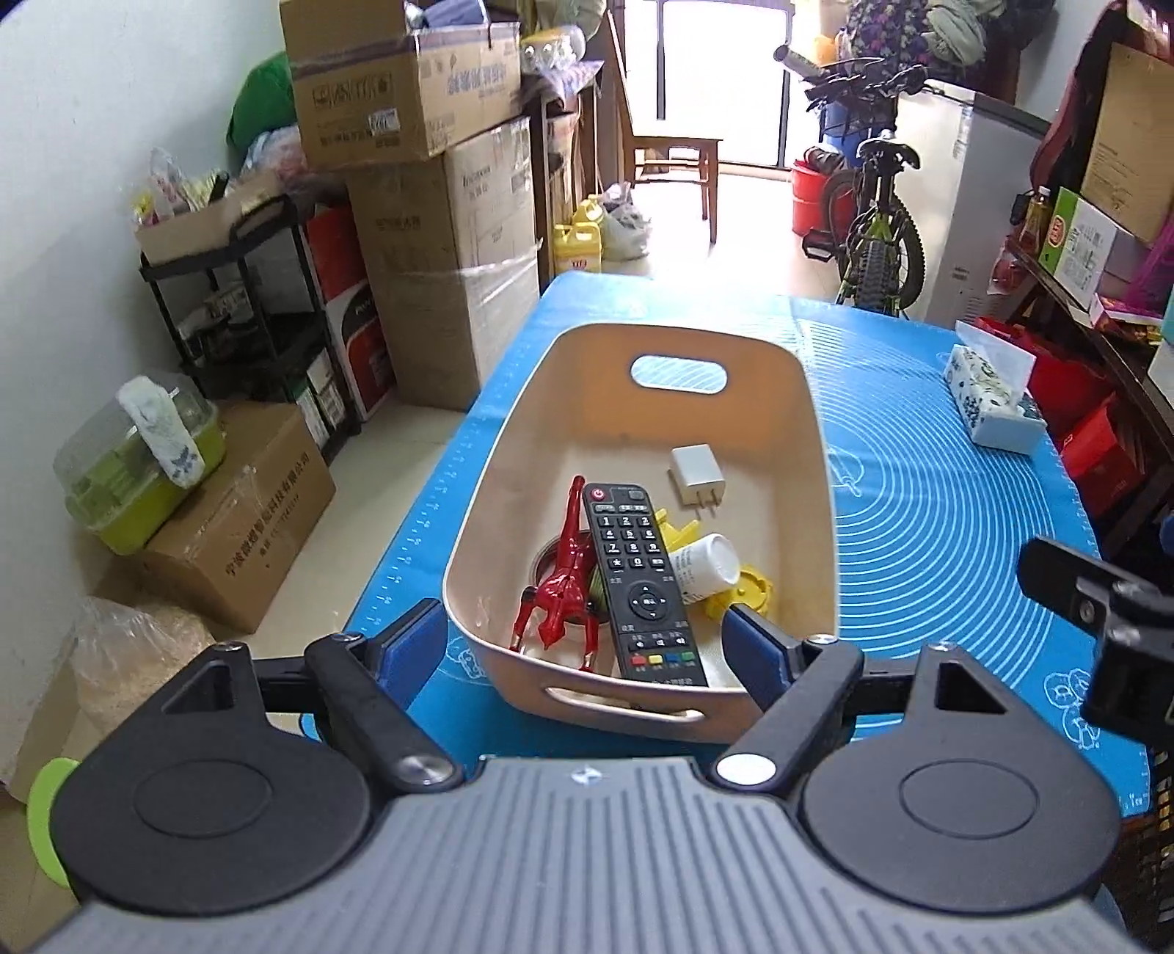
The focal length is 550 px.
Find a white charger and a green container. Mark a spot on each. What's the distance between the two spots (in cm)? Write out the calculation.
White charger: pixel (695, 470), depth: about 45.0 cm
Green container: pixel (140, 470), depth: about 69.5 cm
Gap in the image plane: about 84.6 cm
Depth gap = 69.5 - 45.0 = 24.5 cm
Distance = sqrt(gap in the image plane^2 + depth gap^2) = sqrt(84.6^2 + 24.5^2) = 88.1 cm
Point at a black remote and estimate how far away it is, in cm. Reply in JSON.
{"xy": [638, 579], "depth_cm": 33.7}
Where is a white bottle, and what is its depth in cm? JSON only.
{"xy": [704, 561], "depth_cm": 33.7}
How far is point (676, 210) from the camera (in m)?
2.25
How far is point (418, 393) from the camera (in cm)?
129.8
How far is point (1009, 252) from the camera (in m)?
1.09
